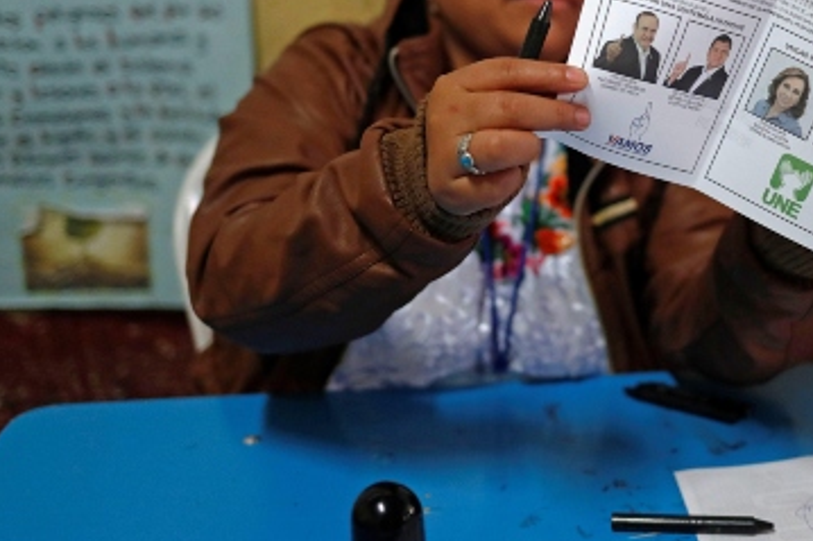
> What is the depth value of the printed photograph on wall at pixel 87,250? In feet, please.
7.0 ft
